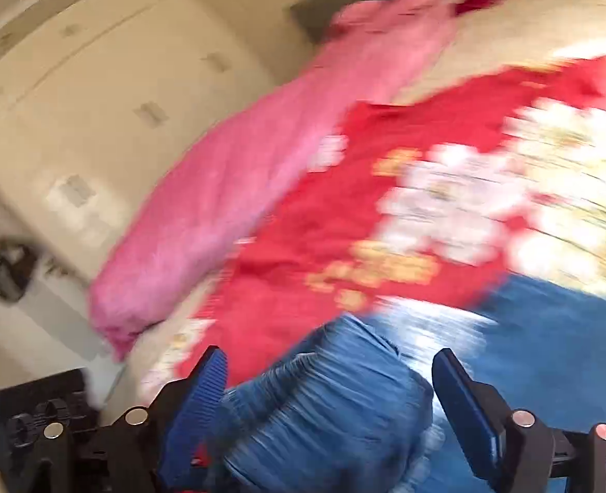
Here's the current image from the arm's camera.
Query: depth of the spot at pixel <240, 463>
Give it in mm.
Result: Around 114 millimeters
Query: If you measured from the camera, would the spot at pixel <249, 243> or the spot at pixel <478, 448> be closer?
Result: The spot at pixel <478, 448>
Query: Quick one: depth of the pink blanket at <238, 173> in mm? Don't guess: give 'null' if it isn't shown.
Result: Around 608 millimeters
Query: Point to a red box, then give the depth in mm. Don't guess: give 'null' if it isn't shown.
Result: null
